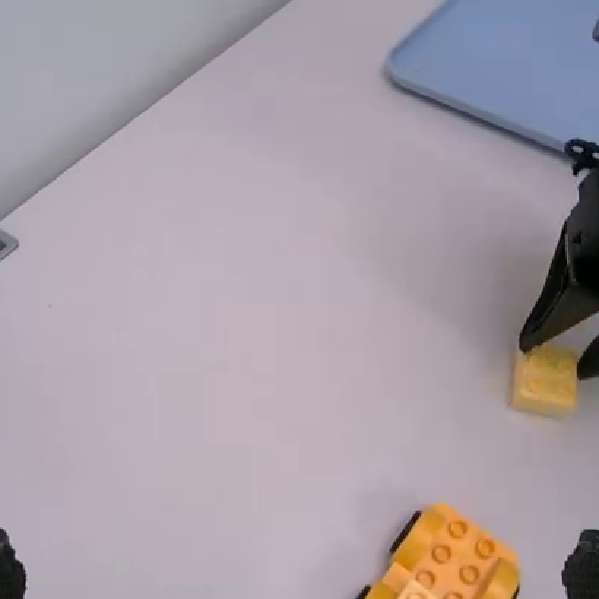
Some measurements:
Q1. Teleop check — nudging the hand 5 inches forward, would it still be short of the seated yellow block at <545, 371>? (yes/no)
A1. yes

Q2. From the jaws, how far left or right is the seated yellow block at <545, 371> in inches?
A2. right 6.1 inches

